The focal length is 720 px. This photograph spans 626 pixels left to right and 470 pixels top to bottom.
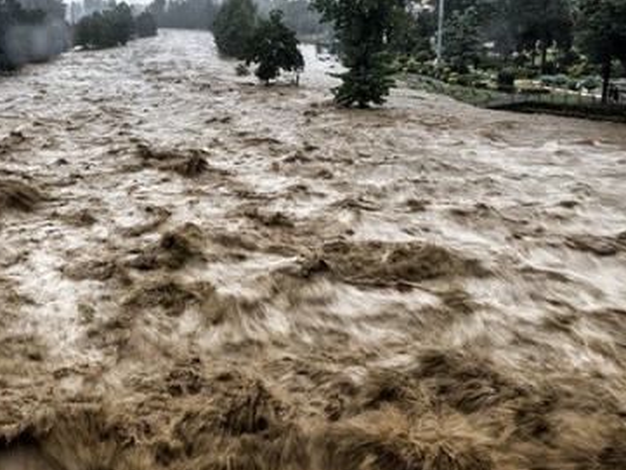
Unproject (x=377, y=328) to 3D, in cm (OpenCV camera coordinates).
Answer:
(91, 137, 1082)

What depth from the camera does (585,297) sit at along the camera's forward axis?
12.4 meters

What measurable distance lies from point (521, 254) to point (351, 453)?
7.97m

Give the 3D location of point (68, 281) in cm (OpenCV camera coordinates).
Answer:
(-420, 81, 1195)

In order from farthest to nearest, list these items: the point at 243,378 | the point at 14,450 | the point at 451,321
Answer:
the point at 451,321
the point at 243,378
the point at 14,450

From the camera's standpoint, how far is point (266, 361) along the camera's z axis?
956 centimetres

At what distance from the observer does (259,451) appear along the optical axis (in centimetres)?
763

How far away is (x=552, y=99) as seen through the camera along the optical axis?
141 feet

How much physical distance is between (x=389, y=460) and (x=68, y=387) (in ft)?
12.7

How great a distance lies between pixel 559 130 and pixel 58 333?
28464mm

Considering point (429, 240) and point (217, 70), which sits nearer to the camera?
point (429, 240)

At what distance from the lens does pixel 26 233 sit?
1469 centimetres

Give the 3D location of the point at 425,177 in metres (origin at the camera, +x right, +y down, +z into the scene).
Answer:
(3.31, -1.73, 22.04)

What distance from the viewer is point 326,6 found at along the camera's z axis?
133 feet

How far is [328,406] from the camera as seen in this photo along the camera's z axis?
28.0 feet

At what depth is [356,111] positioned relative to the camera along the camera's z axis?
40.1 meters

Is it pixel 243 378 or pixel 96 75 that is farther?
pixel 96 75

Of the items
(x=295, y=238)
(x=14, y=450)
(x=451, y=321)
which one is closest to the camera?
(x=14, y=450)

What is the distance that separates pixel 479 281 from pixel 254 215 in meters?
5.64

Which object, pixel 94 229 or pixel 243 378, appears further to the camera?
pixel 94 229

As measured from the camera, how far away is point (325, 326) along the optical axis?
35.4ft

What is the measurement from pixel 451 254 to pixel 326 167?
31.4 ft

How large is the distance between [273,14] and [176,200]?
4068 cm
